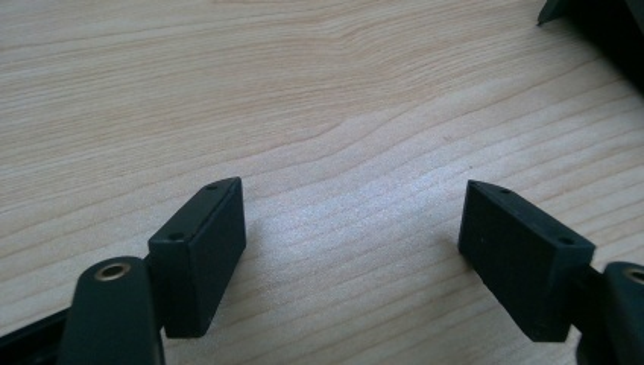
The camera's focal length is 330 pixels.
the surface at [536, 291] depth (from camera) - 7 cm.
lens-to-surface at [381, 304] distance - 10 cm.
point-to-point distance the surface at [582, 29]–the surface at [587, 122] - 6 cm.
the surface at [587, 122] camera range - 14 cm.
depth reading for the surface at [582, 29] - 16 cm.
the surface at [448, 168] range from camera - 13 cm.
the surface at [439, 25] distance from the surface at [536, 291] - 14 cm.
